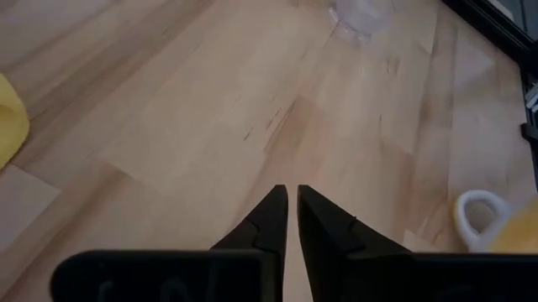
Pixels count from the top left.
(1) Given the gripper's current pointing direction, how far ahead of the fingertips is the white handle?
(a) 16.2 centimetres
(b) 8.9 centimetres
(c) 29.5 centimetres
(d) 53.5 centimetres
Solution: (a) 16.2 centimetres
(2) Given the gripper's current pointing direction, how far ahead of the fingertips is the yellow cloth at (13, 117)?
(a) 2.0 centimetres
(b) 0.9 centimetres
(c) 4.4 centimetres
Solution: (c) 4.4 centimetres
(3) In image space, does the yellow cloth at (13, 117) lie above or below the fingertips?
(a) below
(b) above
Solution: (b) above
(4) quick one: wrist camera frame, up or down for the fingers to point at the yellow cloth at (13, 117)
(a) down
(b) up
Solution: (b) up
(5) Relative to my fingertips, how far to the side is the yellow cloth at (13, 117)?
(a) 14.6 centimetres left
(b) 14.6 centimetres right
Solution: (a) 14.6 centimetres left
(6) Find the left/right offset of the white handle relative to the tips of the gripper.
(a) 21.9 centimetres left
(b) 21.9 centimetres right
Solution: (b) 21.9 centimetres right
